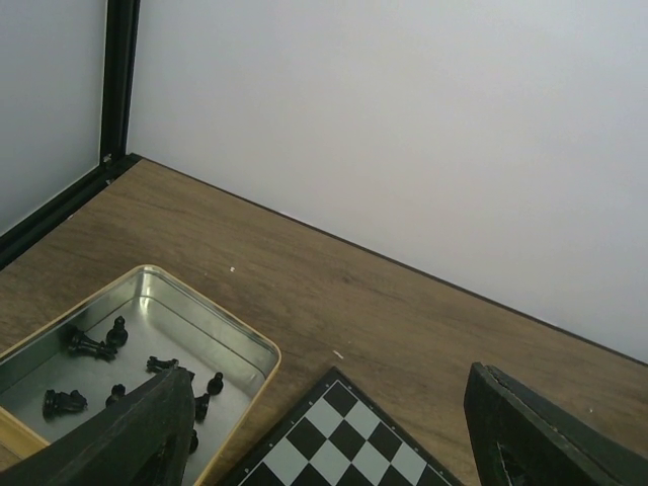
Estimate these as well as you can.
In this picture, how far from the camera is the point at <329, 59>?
roughly 552 mm
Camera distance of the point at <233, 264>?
roughly 549 mm
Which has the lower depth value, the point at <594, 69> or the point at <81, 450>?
the point at <81, 450>
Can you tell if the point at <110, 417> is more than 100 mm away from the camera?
no
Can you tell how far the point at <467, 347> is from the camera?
roughly 608 mm
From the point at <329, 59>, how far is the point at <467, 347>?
roughly 472 mm
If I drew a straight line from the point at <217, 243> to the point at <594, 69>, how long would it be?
roughly 564 mm
